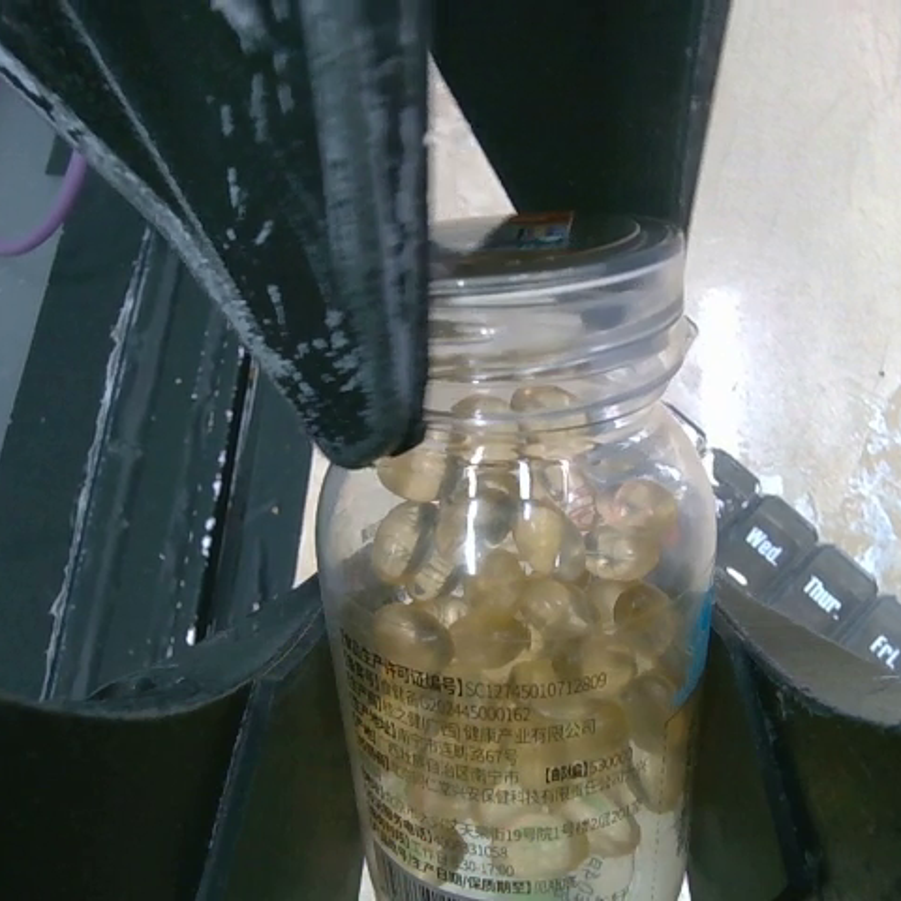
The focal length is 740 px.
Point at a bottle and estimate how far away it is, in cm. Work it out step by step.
Location: (517, 789)
Endpoints: (320, 558), (714, 558)
Size in the image = 714 − 320 = 394 px
Physical size ≈ 5.0 cm
Depth = focal length × physical size ÷ size in the image = 740 × 5.0 ÷ 394 = 9.4 cm
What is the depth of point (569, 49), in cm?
8.2
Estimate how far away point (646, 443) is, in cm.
8.7
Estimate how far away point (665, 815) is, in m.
0.099
